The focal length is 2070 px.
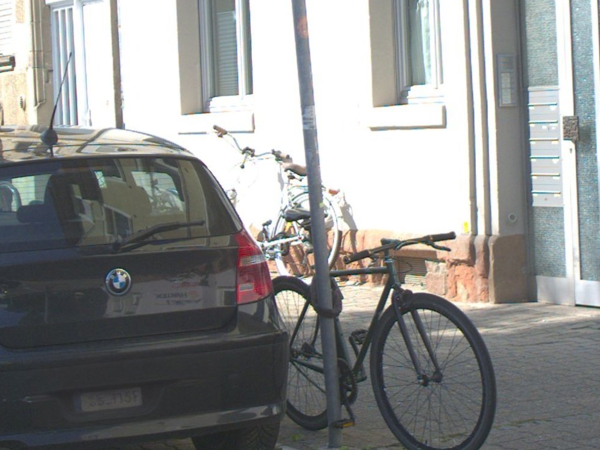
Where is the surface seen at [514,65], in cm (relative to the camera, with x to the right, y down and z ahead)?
(137, -101, 1327)

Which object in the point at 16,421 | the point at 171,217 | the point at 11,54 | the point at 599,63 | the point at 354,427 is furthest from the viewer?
the point at 11,54

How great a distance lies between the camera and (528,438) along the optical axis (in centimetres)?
880

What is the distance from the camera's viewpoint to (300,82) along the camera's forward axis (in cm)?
1566

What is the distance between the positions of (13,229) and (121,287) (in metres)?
0.87

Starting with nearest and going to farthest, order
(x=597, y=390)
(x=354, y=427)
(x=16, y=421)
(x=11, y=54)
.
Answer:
1. (x=16, y=421)
2. (x=354, y=427)
3. (x=597, y=390)
4. (x=11, y=54)

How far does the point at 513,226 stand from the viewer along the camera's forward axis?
43.8ft

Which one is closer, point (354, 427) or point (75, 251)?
point (75, 251)

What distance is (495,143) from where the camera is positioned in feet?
44.1

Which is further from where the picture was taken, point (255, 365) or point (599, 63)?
point (599, 63)

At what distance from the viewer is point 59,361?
7.37 metres

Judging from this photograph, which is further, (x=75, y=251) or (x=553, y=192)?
(x=553, y=192)

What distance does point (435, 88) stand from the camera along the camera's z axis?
1459 cm

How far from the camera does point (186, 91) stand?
57.6 feet

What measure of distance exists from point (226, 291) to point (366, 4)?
7.07 meters

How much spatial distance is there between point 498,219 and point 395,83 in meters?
1.59

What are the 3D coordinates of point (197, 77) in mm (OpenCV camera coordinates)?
(-865, -1224, 17364)

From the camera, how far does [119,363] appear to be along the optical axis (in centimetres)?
747

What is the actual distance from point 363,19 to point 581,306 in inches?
109

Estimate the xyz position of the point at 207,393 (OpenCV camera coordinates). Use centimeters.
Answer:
(-33, 61, 751)

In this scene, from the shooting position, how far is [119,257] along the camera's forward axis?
7493 mm

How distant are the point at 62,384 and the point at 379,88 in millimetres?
7524

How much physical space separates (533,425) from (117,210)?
2195 mm
